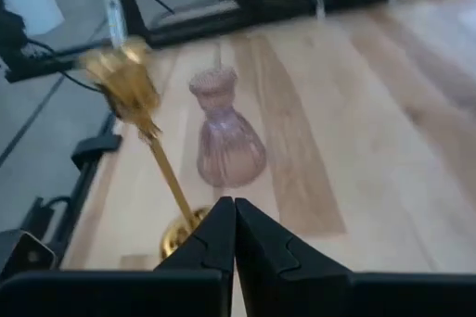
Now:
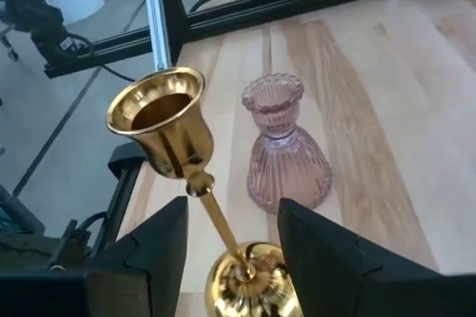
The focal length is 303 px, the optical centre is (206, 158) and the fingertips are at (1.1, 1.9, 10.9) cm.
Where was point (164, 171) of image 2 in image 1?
[120, 111]
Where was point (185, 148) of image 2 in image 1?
[133, 96]
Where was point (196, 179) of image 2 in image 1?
[145, 127]
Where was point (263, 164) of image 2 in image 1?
[209, 145]
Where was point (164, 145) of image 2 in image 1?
[119, 90]
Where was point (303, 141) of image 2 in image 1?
[241, 124]
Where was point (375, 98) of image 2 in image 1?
[303, 95]
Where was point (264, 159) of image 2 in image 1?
[209, 141]
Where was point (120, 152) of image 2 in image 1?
[82, 145]
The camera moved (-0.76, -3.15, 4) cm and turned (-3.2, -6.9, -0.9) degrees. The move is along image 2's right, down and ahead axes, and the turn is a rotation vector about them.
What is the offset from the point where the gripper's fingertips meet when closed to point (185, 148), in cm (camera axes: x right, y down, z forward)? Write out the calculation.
Match in image 1: (133, 96)
Lens distortion: small
Without the rotation = (133, 96) rotated by (3.2, 6.9, 0.9) degrees = (171, 79)
Disparity in y = 79 − 148 = -69 px
Pixels from centre = 79 − 158 = -79 px
Depth = (focal length × move down − pixels from centre × move ahead) / disparity = (303 × (-3.15) − (-79) × 4) / (-69) = (-954.45 − (-316)) / (-69) = -638.45 / (-69) = 9.3 cm
Right of the camera = (x − centre x) × depth / focal length = (185 − 206) × 9.3 / 303 = -0.6 cm
Down from the camera = (y − centre y) × depth / focal length = (148 − 158) × 9.3 / 303 = -0.3 cm
Offset = (right, down, depth) − fingertips = (-0.6, -0.3, 9.3) − (1.1, 1.9, 10.9) = (-1.7, -2.2, -1.6) cm
Would closing now pinch that exact spot? no
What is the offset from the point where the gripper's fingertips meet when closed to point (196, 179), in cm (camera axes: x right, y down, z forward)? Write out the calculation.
Match in image 1: (145, 127)
Lens distortion: small
Without the rotation = (145, 127) rotated by (3.2, 6.9, 0.9) degrees = (183, 110)
Disparity in y = 110 − 179 = -69 px
Pixels from centre = 110 − 158 = -48 px
Depth = (focal length × move down − pixels from centre × move ahead) / disparity = (303 × (-3.15) − (-48) × 4) / (-69) = (-954.45 − (-192)) / (-69) = -762.45 / (-69) = 11.1 cm
Right of the camera = (x − centre x) × depth / focal length = (196 − 206) × 11.1 / 303 = -0.4 cm
Down from the camera = (y − centre y) × depth / focal length = (179 − 158) × 11.1 / 303 = 0.8 cm
Offset = (right, down, depth) − fingertips = (-0.4, 0.8, 11.1) − (1.1, 1.9, 10.9) = (-1.5, -1.1, 0.2) cm
Would closing now pinch that exact spot? maybe
